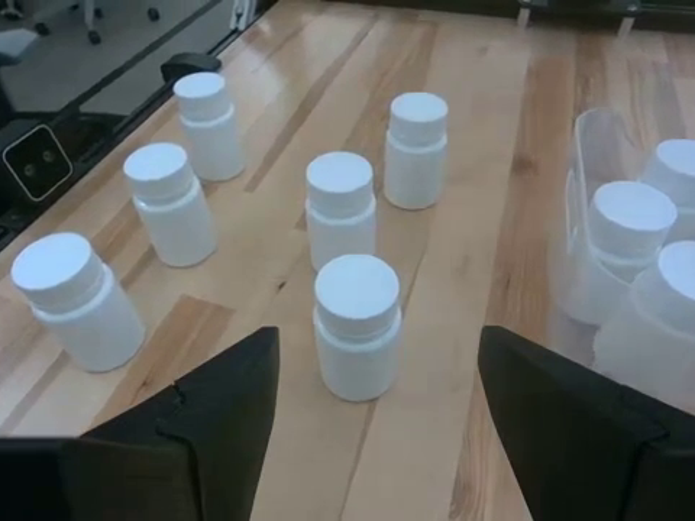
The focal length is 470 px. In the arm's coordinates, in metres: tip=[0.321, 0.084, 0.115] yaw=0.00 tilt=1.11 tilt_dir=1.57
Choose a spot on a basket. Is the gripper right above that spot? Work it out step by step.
Basket: at (682, 275)
Spot straight below the gripper: (362, 511)
Gap right in the image ≈ 0.130 m
Gap up in the image ≈ 0.065 m
Image right, in the arm's axes = (cos(yaw), sin(yaw)) = (cos(0.00), sin(0.00)) = (1.000, 0.000)
Image up, in the arm's axes = (-sin(yaw), cos(yaw)) = (0.000, 1.000)
Move = gap right · image right + gap up · image up = 0.130 · (1.000, 0.000) + 0.065 · (0.000, 1.000) = (0.130, 0.065) m
Goal = tip + move = (0.321, 0.084) + (0.130, 0.065) = (0.451, 0.149) m
Length of the move = √(0.130² + 0.065²) = 0.145 m
Lined up (within 0.02 m)? 0.145 ≥ 0.02, so no
